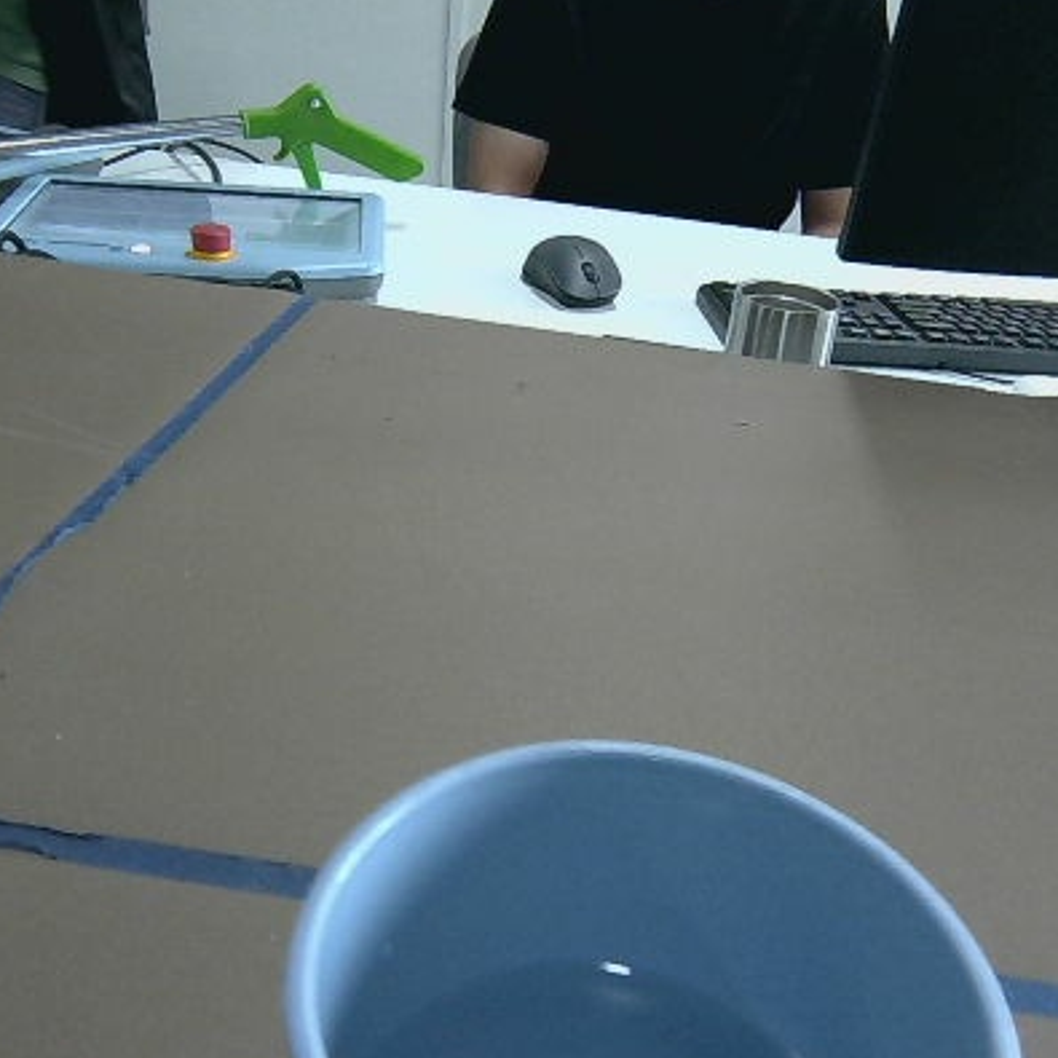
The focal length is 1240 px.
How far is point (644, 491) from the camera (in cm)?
48.1
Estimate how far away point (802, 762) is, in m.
0.342
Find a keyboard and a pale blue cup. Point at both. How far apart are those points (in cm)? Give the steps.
Keyboard: pixel (925, 333), depth ~ 96.0 cm
Pale blue cup: pixel (603, 976), depth ~ 18.4 cm
Gap in the image plane ~ 36.0 cm
Depth gap = 96.0 - 18.4 = 77.6 cm
Distance = sqrt(gap in the image plane**2 + depth gap**2) = sqrt(36.0**2 + 77.6**2) = 85.5 cm
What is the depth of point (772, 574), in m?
0.434
